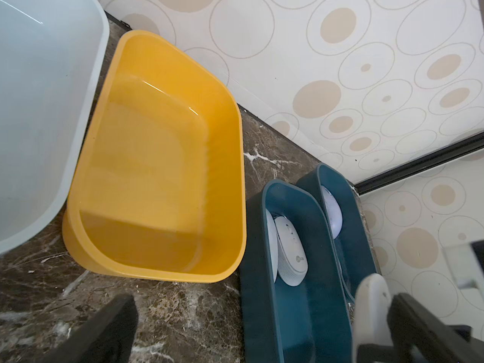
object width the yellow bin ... 16.3 cm
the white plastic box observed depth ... 23.4 cm
